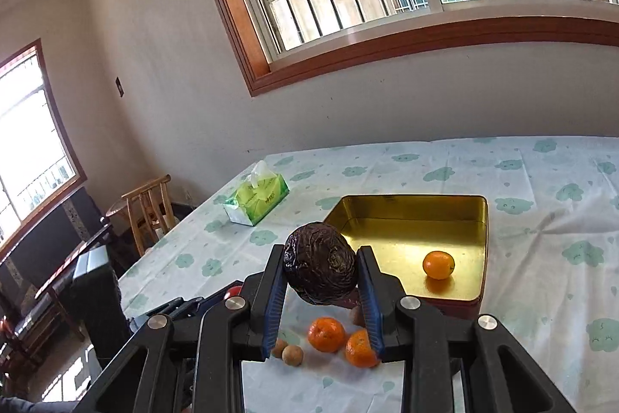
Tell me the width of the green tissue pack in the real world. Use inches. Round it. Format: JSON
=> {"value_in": 4}
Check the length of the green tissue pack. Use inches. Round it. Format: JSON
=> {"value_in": 6}
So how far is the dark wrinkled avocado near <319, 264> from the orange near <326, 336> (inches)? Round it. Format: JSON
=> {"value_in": 8}
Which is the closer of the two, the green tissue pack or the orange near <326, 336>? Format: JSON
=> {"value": "orange"}
